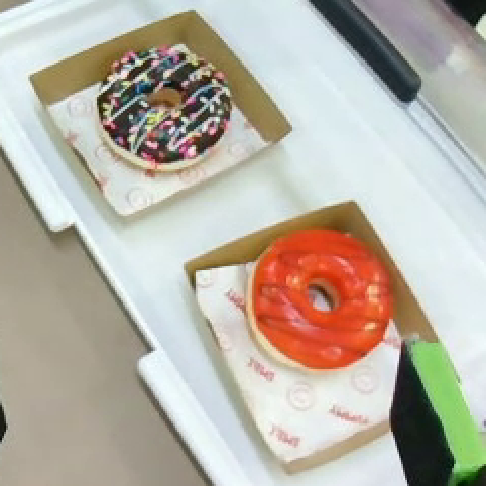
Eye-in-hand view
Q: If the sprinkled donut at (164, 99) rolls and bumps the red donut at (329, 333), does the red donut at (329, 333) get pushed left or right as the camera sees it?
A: right
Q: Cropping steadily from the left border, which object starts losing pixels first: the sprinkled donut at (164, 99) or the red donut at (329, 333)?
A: the sprinkled donut
